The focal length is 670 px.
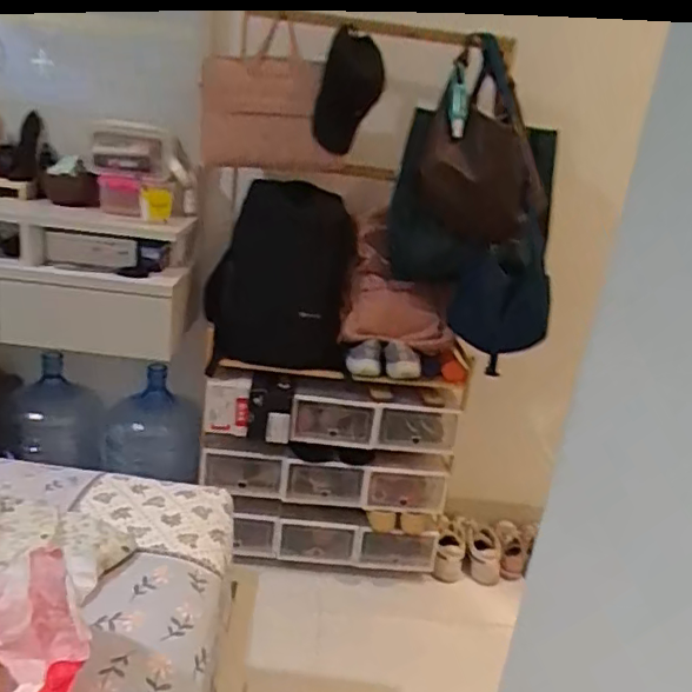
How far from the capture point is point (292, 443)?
160.2 centimetres

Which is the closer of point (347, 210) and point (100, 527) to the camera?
point (100, 527)

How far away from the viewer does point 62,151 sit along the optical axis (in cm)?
156.7

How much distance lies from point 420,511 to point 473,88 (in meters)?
1.01

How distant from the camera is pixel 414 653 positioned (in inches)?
67.60

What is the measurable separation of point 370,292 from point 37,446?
927 mm

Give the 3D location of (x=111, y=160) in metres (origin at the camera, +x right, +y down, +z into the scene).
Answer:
(-0.534, -0.421, 1.515)

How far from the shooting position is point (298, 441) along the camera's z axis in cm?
159.7

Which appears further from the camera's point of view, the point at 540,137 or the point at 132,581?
the point at 540,137

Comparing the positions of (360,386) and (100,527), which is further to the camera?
(360,386)

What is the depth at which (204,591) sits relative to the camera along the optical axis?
2.873 ft

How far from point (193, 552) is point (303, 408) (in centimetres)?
66.0

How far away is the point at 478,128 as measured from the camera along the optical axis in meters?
1.44

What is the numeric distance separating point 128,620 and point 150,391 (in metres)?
0.95

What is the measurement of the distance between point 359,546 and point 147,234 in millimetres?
924

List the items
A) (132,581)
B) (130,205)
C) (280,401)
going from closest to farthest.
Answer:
1. (132,581)
2. (130,205)
3. (280,401)

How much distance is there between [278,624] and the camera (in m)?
1.71

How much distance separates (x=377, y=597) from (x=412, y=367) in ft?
2.05

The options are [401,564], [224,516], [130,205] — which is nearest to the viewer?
[224,516]

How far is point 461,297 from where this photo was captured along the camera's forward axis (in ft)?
5.30

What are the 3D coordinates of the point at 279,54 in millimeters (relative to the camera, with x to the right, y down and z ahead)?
(-141, -618, 1415)

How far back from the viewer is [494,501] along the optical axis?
6.226ft

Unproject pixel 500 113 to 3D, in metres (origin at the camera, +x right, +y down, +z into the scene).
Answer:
(0.341, -0.512, 1.468)
